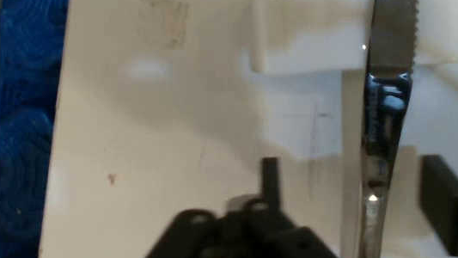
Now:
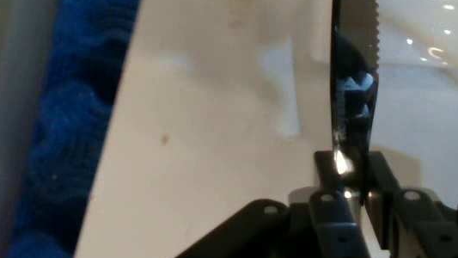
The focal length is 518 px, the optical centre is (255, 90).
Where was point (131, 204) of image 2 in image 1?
[83, 249]
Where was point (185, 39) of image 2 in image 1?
[118, 65]
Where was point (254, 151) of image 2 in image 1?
[210, 178]
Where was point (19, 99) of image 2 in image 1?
out of view
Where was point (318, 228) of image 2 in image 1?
on the gripper
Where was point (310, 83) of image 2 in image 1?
[261, 98]
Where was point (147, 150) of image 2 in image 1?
[93, 190]
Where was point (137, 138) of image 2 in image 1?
[80, 179]
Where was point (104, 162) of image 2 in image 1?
[47, 208]
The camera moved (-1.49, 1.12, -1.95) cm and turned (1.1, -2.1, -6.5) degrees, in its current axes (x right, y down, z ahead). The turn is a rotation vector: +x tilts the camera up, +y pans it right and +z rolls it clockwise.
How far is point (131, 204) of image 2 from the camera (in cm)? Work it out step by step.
Same point in image 1: (83, 249)
Lens distortion: small
With the camera's turn undone = (83, 249) rotated by (-1.1, 2.1, 6.5) degrees = (86, 239)
Disparity in x = 86 - 131 = -45 px
Pixels from centre = 86 - 255 = -169 px
Depth = (focal length * move right - pixels from centre * move ahead) / disparity = (518 * (-1.49) - (-169) * (-1.95)) / (-45) = (-771.82 - 329.55) / (-45) = -1101.37 / (-45) = 24.5 cm
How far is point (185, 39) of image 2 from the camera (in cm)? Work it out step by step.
Same point in image 1: (118, 65)
Lens distortion: small
With the camera's turn undone = (118, 65) rotated by (-1.1, 2.1, 6.5) degrees = (141, 61)
Disparity in x = 141 - 185 = -44 px
Pixels from centre = 141 - 255 = -114 px
Depth = (focal length * move right - pixels from centre * move ahead) / disparity = (518 * (-1.49) - (-114) * (-1.95)) / (-44) = (-771.82 - 222.3) / (-44) = -994.12 / (-44) = 22.6 cm
